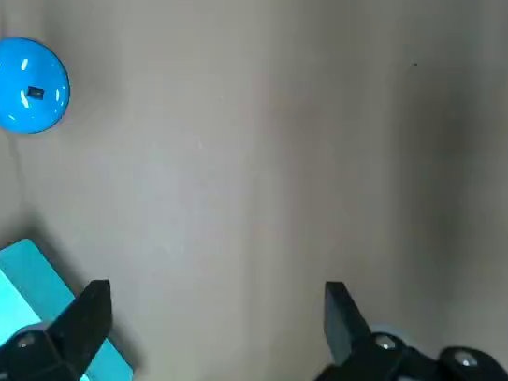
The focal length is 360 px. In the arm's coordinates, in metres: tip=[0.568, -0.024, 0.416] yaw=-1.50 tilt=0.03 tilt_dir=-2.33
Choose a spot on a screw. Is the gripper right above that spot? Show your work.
Screw: at (463, 356)
Going straight down, the gripper lands at: (232, 160)
Error right in the picture ≈ 0.064 m
Error up in the picture ≈ 0.013 m, ignoring height (the point only appears below the landing spot because of the viewpoint)
Picture right, in the arm's axes = (cos(yaw), sin(yaw)) = (cos(-1.50), sin(-1.50)) = (0.071, -0.997)
Picture up, in the arm's axes = (-sin(yaw), cos(yaw)) = (0.997, 0.071)
Move = error right · picture right + error up · picture up = 0.064 · (0.071, -0.997) + 0.013 · (0.997, 0.071) = (0.018, -0.063) m
Goal = tip + move = (0.568, -0.024) + (0.018, -0.063) = (0.586, -0.087) m
Distance to move = √(0.018² + (-0.063)²) = 0.066 m
Lined up (within 0.02 m)? 0.066 ≥ 0.02, so no
